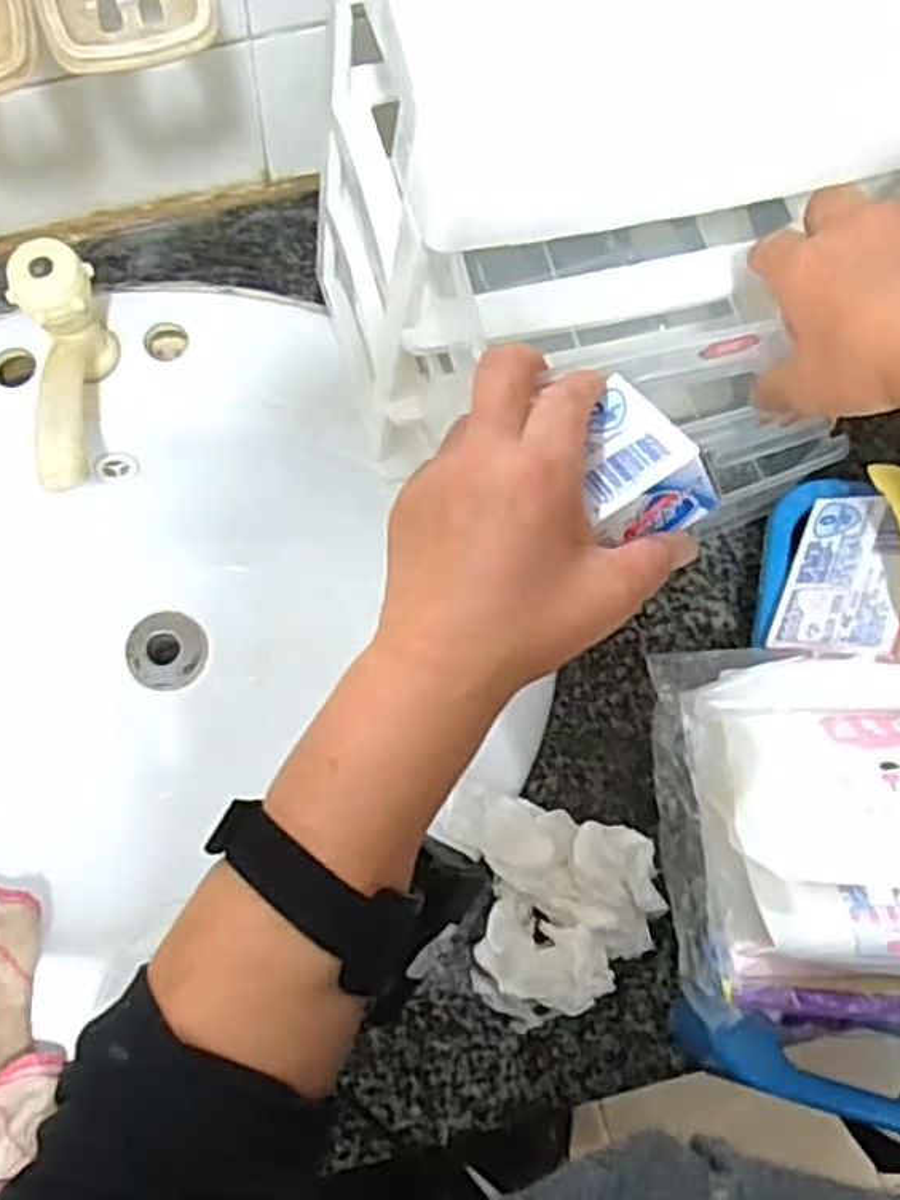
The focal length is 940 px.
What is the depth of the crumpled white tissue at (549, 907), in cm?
48.9
